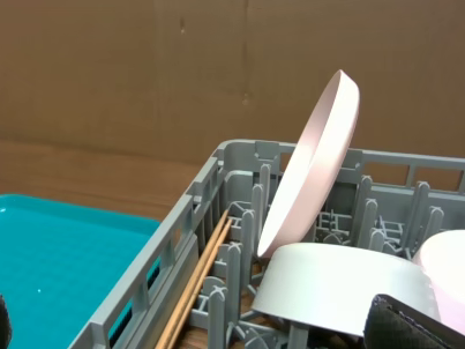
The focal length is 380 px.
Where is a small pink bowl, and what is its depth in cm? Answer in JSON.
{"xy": [316, 161], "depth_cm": 25.9}
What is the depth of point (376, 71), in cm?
51.1
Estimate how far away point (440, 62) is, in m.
0.481
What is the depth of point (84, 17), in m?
0.636
